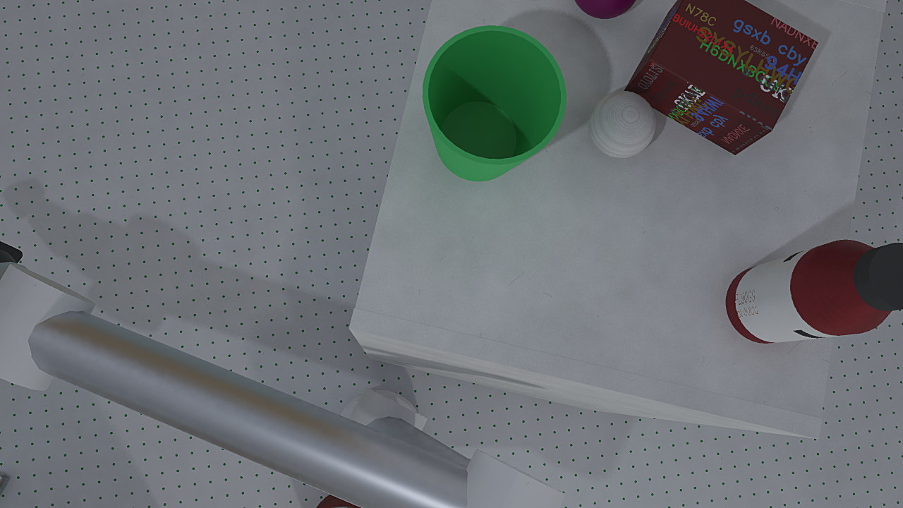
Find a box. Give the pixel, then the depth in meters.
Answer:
(722,70), 0.488 meters

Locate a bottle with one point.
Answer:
(817, 293)

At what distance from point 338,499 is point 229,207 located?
399 millimetres

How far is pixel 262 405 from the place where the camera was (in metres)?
0.70

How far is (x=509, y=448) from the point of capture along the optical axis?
108.8 centimetres

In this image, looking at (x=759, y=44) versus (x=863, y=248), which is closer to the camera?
(x=863, y=248)

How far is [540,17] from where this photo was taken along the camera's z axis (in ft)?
1.78

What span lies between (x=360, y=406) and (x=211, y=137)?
1.374ft

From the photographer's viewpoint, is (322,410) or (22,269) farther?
(22,269)

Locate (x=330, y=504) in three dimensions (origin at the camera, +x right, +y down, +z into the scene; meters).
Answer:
(-0.135, 0.278, 0.952)

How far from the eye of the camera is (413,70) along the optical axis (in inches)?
45.45

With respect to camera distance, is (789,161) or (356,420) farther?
(356,420)

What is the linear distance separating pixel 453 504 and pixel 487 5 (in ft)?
1.22

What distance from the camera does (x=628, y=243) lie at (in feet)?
1.72

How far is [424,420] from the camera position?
0.97m

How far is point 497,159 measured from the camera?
1.439 ft

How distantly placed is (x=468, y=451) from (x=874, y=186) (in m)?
0.67

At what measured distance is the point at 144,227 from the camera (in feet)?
3.60

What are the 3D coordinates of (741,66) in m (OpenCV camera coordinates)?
(0.166, -0.107, 0.489)
